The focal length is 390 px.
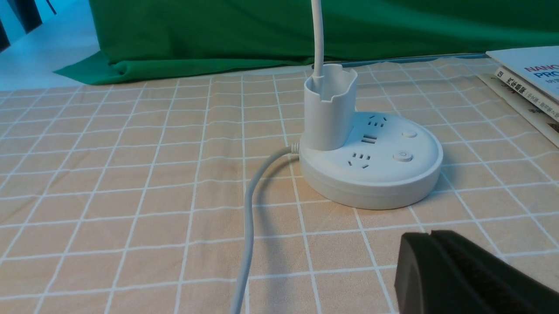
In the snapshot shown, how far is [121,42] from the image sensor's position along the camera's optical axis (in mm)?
578

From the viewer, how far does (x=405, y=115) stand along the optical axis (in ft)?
1.557

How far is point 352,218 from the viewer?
33.4 centimetres

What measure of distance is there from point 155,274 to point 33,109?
354mm

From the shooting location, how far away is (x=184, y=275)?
0.956 feet

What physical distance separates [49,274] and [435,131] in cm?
39.5

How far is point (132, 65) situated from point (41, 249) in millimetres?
332

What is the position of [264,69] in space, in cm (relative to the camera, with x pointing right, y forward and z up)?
(-2.6, 60.3, 14.1)

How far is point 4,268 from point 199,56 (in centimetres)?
39.5

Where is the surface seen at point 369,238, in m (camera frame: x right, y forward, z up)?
(0.070, 0.315, -0.062)

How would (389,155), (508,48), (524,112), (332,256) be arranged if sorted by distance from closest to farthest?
(332,256) → (389,155) → (524,112) → (508,48)

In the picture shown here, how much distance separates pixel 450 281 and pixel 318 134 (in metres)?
0.267

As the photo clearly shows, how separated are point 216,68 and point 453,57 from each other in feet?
1.186

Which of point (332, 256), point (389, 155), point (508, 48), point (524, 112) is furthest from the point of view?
point (508, 48)

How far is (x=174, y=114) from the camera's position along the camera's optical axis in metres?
0.494

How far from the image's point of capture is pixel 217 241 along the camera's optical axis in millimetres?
318

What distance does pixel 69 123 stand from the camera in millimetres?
484

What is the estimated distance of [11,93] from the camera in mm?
556

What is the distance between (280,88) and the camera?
550 mm

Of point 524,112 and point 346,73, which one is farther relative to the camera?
point 524,112

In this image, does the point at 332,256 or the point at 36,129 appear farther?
the point at 36,129

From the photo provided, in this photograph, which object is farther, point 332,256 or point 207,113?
point 207,113

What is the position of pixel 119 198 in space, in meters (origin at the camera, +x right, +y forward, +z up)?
(-0.150, 0.366, -0.034)
